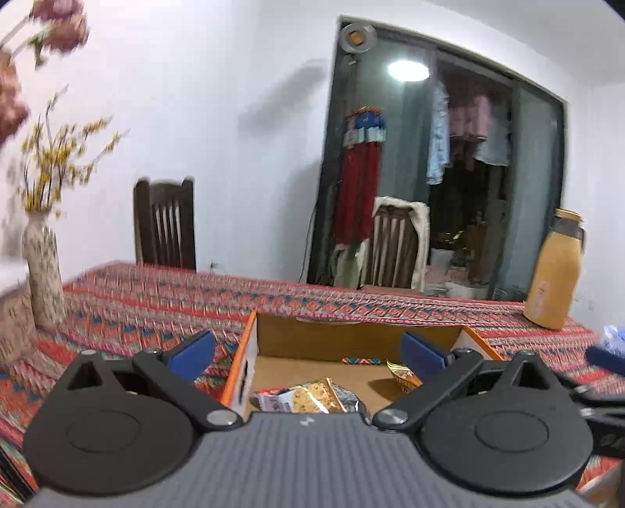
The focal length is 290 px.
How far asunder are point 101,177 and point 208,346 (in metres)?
0.70

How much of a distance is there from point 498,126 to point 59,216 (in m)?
3.34

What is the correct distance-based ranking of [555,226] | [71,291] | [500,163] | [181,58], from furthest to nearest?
1. [500,163]
2. [181,58]
3. [555,226]
4. [71,291]

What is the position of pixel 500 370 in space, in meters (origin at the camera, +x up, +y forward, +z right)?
(-0.039, 0.083, 0.069)

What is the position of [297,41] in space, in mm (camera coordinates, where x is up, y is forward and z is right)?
(1527, 1620, -75)

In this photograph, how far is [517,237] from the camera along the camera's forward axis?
2.08 metres

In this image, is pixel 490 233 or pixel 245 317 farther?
pixel 490 233

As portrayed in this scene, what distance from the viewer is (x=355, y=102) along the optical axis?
1849 millimetres

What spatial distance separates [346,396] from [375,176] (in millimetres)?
1375

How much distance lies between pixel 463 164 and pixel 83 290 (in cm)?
368.5

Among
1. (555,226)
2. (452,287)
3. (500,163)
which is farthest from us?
(452,287)

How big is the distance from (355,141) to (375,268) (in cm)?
73.3

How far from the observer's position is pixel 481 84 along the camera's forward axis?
2.13 m

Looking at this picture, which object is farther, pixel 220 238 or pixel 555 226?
pixel 220 238

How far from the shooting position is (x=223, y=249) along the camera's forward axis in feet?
6.02

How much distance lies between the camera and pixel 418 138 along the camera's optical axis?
75.98 inches

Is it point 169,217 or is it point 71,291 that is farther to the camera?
point 169,217

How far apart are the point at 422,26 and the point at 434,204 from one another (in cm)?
224.0

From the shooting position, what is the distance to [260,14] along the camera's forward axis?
1538mm

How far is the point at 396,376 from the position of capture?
1.115ft

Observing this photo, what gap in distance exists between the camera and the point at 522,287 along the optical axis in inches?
87.20

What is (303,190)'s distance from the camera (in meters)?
1.89

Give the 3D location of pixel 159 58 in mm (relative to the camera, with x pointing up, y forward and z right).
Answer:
(641, 670, -472)
